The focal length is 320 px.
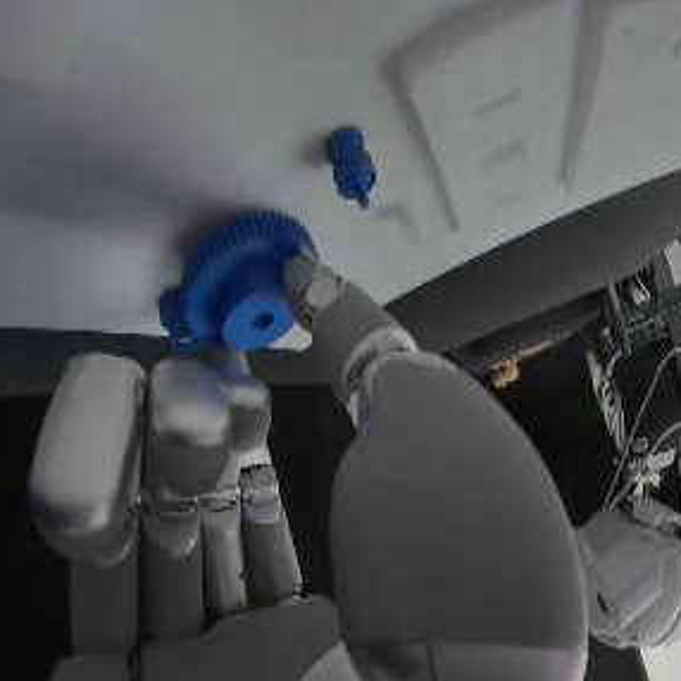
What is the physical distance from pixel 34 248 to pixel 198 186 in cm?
6.0

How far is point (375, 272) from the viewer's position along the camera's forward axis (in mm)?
204

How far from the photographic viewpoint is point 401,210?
0.149 meters

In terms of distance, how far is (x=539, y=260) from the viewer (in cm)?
28.2

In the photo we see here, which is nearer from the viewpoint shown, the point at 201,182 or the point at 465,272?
the point at 201,182

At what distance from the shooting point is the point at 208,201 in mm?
103

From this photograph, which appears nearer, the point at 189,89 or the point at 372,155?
the point at 189,89

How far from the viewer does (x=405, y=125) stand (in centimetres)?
10.2

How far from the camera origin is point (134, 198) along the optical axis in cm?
8.6

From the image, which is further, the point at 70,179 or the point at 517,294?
the point at 517,294

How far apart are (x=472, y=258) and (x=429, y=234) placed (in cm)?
6.8

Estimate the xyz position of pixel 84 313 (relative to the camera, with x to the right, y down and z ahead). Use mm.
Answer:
(-116, -15, 118)

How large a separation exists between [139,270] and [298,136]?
0.253 ft

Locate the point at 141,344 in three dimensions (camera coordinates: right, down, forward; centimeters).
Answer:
(-12.3, -0.2, 17.5)

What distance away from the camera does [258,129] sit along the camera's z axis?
3.40 inches

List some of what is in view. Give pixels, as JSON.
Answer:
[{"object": "task board", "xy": [101, 60]}]

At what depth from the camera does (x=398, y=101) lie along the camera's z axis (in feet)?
0.301

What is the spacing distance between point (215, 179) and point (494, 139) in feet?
0.327
